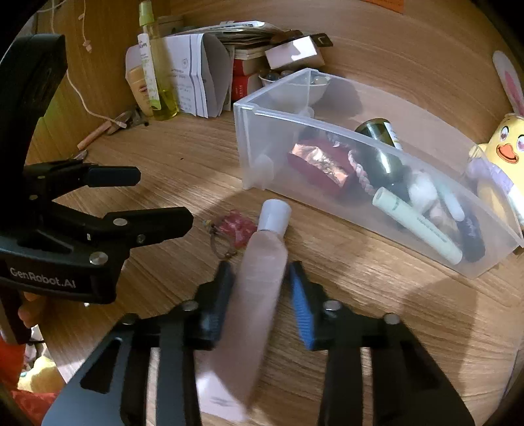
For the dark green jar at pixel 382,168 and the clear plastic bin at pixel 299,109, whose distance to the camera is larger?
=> The clear plastic bin
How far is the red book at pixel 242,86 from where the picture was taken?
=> 25.3cm
